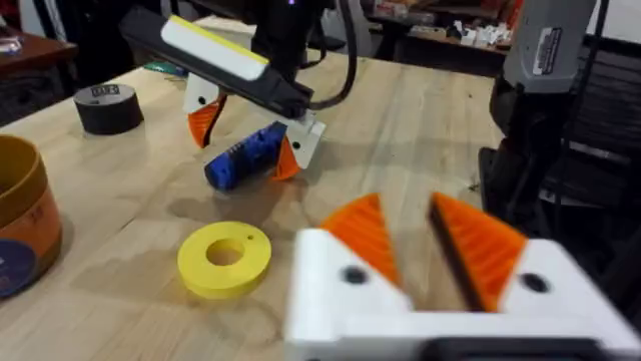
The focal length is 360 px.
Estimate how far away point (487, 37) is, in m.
1.725
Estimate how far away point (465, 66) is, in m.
1.795
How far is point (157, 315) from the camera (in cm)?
31.4
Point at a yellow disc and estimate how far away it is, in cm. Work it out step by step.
Pixel: (225, 250)
Edges: (177, 260), (268, 260)
Size in pixels = 268 - 177 = 91 px
Physical size: about 8.6 cm
Depth = focal length * physical size / size in pixels = 360 * 8.6 / 91 = 34.0 cm
